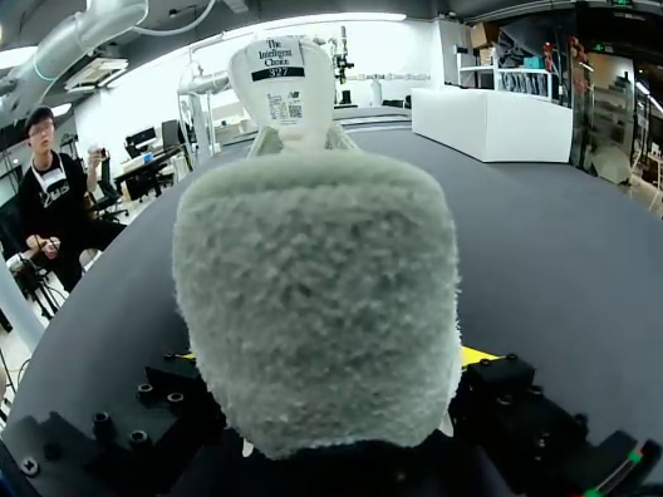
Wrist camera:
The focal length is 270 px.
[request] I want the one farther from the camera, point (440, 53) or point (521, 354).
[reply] point (440, 53)
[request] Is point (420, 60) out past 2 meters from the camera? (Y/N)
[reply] Y
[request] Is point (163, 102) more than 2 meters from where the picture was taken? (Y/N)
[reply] Y
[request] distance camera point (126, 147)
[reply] 3.20 meters
